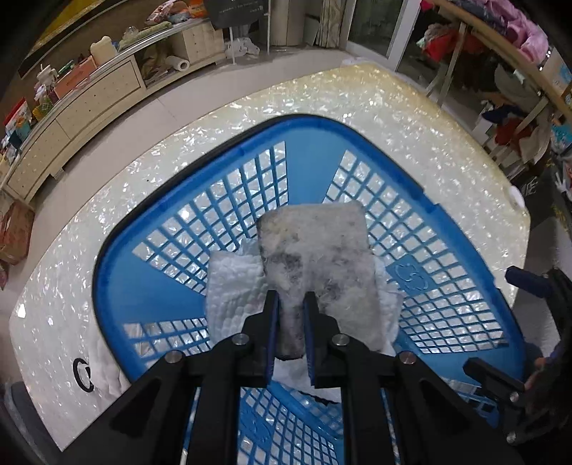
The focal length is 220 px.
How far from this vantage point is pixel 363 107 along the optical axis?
12.48 inches

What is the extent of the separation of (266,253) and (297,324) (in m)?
0.040

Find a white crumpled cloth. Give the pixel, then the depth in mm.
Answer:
(232, 290), 115 mm

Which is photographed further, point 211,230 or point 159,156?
point 159,156

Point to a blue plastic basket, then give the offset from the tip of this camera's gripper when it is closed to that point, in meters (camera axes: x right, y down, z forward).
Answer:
[422,279], offset (0.091, -0.007, -0.003)

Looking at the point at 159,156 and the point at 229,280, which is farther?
the point at 159,156

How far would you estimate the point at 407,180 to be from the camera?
0.100m

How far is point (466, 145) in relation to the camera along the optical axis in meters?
0.321

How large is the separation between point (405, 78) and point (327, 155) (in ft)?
6.065

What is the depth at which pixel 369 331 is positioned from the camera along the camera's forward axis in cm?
10.5

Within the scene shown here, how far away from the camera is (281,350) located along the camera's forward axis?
0.102m

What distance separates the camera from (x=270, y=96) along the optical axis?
1.033ft

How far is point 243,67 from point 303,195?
145.0 centimetres

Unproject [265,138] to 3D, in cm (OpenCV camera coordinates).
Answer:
(-1.3, -5.6, 11.1)

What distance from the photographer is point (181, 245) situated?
0.388 feet

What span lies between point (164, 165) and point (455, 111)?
191.7cm

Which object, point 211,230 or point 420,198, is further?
point 211,230

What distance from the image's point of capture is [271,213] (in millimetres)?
122

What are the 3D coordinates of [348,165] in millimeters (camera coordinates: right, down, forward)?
(36, -46, 126)
